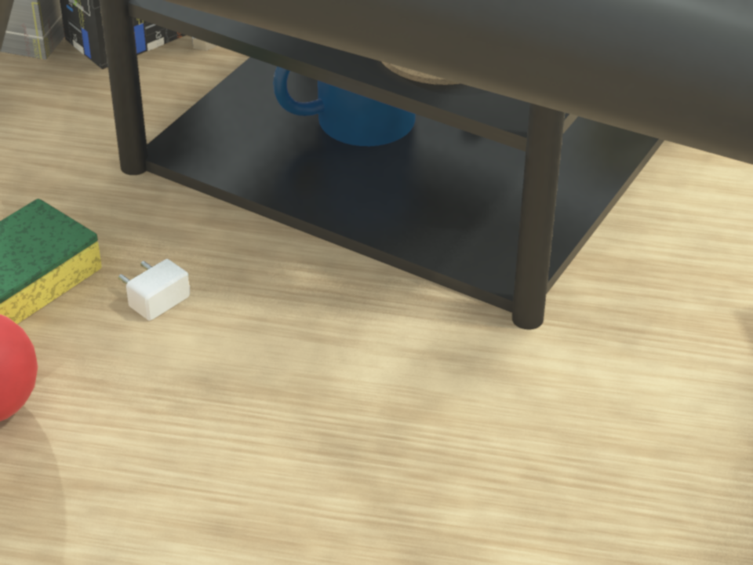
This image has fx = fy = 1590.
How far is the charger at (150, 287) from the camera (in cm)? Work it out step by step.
Real size ~ 4.1 cm
Endpoints: (128, 301), (182, 269)
Size in pixels = sqrt((182 - 128)**2 + (301 - 269)**2) = 63 px
Depth = focal length * real size / size in pixels = 1590 * 4.1 / 63 = 103.5 cm
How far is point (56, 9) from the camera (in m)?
1.27
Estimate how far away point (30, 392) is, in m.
0.96
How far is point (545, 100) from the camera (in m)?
0.55
